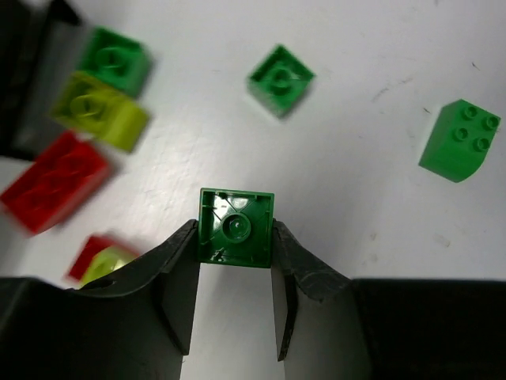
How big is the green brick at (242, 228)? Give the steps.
Physical size ~ 3.1 cm
Endpoints: (198, 225), (271, 230)
Size in pixels = sqrt((271 - 198)**2 + (230 - 225)**2) = 73 px
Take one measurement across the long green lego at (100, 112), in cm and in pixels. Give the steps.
Physical size ~ 3.1 cm
Endpoints: (90, 132), (114, 89)
Size in pixels = sqrt((114 - 90)**2 + (132 - 89)**2) = 49 px
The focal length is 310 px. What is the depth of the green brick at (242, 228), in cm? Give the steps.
Depth = focal length * physical size / size in pixels = 310 * 3.1 / 73 = 13.2 cm
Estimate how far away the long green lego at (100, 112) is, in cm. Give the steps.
Depth = focal length * physical size / size in pixels = 310 * 3.1 / 49 = 19.6 cm
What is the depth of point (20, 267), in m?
0.21
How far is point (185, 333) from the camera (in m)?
0.11
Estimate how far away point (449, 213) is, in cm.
22.7
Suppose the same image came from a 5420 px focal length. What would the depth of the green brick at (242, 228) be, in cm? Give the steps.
Depth = focal length * physical size / size in pixels = 5420 * 3.1 / 73 = 230.2 cm
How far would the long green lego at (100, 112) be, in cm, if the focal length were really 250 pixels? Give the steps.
Depth = focal length * physical size / size in pixels = 250 * 3.1 / 49 = 15.8 cm
